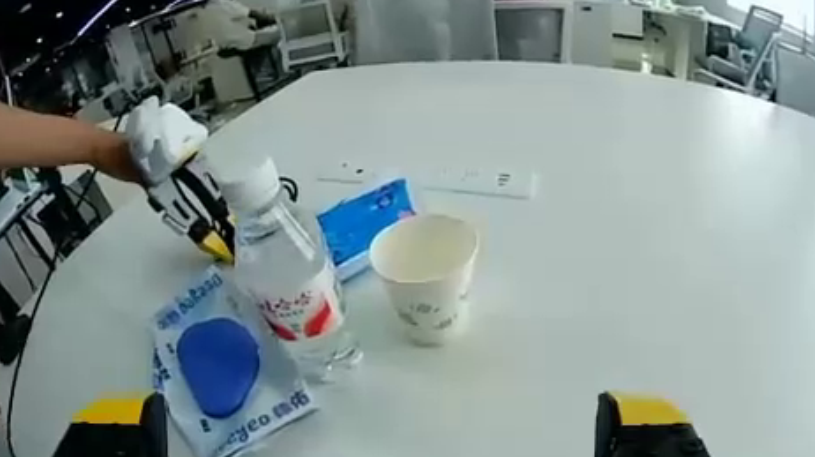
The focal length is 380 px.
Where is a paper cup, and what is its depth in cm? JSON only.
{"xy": [424, 253], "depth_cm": 26.5}
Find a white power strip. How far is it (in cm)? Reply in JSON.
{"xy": [456, 180], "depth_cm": 47.3}
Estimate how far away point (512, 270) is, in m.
0.336
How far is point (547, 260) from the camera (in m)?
0.336
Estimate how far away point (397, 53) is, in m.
1.103
